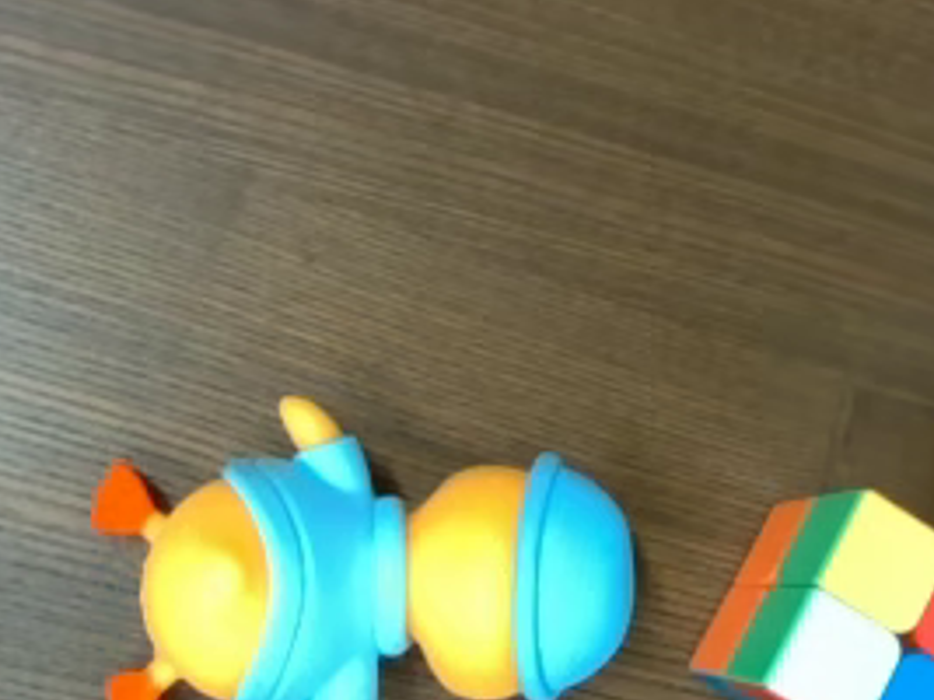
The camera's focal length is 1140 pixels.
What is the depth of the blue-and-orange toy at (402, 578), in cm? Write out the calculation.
Real size ≈ 10.0 cm
Endpoints: (140, 598), (632, 561)
Size in pixels = √((632 - 140)² + (598 - 561)²) = 493 px
Depth = focal length · real size / size in pixels = 1140 · 10.0 / 493 = 23.1 cm
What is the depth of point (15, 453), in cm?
25.9
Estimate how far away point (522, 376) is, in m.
0.284
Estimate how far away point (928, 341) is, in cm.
30.7
